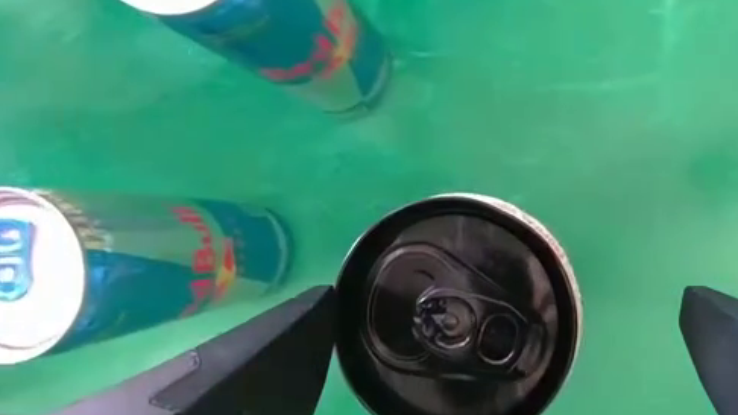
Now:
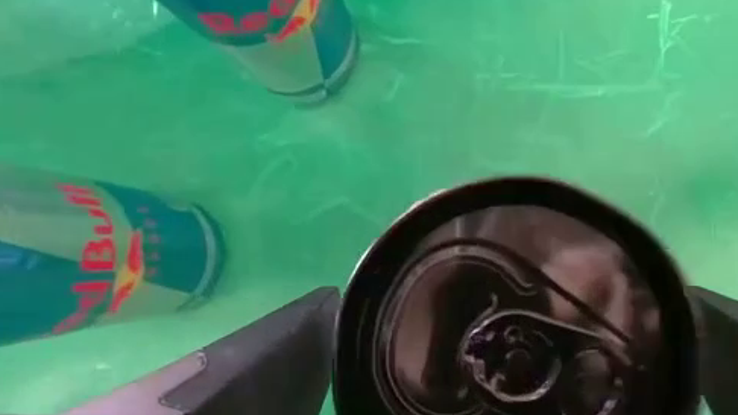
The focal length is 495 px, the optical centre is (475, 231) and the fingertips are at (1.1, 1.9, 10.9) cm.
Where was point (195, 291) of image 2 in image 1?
[273, 280]
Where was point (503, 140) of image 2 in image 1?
[521, 136]
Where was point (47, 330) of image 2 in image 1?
[175, 316]
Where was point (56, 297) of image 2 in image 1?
[178, 293]
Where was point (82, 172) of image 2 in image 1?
[182, 189]
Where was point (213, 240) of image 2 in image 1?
[283, 238]
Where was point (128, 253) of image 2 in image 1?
[224, 256]
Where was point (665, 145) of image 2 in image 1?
[670, 129]
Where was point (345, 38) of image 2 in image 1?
[378, 60]
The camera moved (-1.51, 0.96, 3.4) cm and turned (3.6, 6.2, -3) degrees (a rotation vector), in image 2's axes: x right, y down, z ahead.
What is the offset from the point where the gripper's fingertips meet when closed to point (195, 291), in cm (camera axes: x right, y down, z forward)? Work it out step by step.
In image 1: (273, 280)
Lens distortion: small
Without the rotation = (273, 280) rotated by (-3.6, -6.2, 3) degrees = (202, 302)
Parallax in y = 302 - 291 = 11 px
Pixels from centre = 302 - 231 = 71 px
Depth = (focal length · move down - pixels from centre · move ahead) / parallax = (495 · 0.96 - 71 · 3.4) / 11 = (475.2 - 241.4) / 11 = 233.8 / 11 = 21.3 cm
Right of the camera ≈ -12.2 cm
Down from the camera ≈ 2.6 cm
From the fingertips = (right, down, depth) - fingertips = (-12.2, 2.6, 21.3) - (1.1, 1.9, 10.9) = (-13.3, 0.7, 10.4) cm
If I closed now, would that point be between the fingertips? no
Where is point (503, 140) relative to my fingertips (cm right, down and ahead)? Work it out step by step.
In image 1: (521, 136)
Lens distortion: small
Without the rotation = (521, 136) rotated by (-3.6, -6.2, 3) degrees = (471, 169)
Parallax in x = 471 - 503 = -32 px
Pixels from centre = 471 - 475 = -4 px
Depth = (focal length · move right - pixels from centre · move ahead) / parallax = (495 · (-1.51) - (-4) · 3.4) / (-32) = (-747.45 - (-13.6)) / (-32) = -733.85 / (-32) = 22.9 cm
Right of the camera = (x - centre x) · depth / focal length = (503 - 475) · 22.9 / 495 = 1.3 cm
Down from the camera = (y - centre y) · depth / focal length = (140 - 231) · 22.9 / 495 = -4.2 cm
From the fingertips = (right, down, depth) - fingertips = (1.3, -4.2, 22.9) - (1.1, 1.9, 10.9) = (0.2, -6.1, 12.0) cm
If I closed now, would that point be between the fingertips? no
